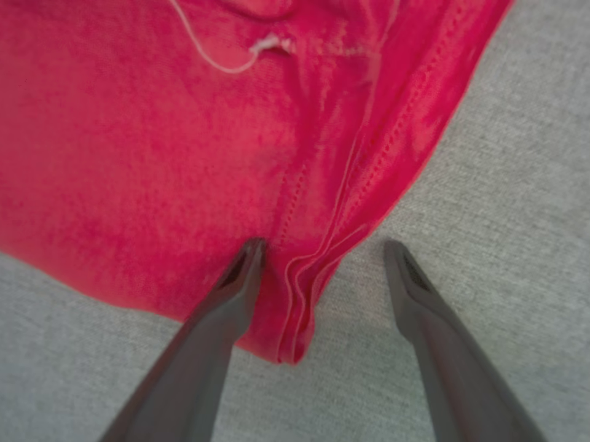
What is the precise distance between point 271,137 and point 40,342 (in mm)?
119

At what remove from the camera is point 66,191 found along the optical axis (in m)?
0.101

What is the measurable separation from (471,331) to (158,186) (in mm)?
108

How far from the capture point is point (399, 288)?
0.081 metres

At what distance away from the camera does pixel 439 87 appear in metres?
0.077

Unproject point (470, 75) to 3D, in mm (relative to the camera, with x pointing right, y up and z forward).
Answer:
(46, 39, 76)

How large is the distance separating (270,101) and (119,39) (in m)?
0.048

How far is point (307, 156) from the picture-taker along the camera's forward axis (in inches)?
3.41

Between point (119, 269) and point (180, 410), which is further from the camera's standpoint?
point (119, 269)

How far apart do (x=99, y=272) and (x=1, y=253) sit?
1.53 inches

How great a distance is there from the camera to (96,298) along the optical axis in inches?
4.26

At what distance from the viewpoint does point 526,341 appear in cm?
8.9

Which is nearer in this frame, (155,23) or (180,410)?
(180,410)

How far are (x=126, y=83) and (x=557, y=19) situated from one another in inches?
4.76

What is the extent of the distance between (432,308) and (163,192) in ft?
0.278

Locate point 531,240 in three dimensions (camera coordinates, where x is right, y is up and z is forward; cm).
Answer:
(6.9, -0.6, 8.3)

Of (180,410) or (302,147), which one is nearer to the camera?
(180,410)

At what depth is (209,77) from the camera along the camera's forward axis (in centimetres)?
8.7

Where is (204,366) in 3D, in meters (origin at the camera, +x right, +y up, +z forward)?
(-0.019, -0.031, 0.066)

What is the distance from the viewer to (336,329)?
0.319 ft

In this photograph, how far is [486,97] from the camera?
7.7 centimetres
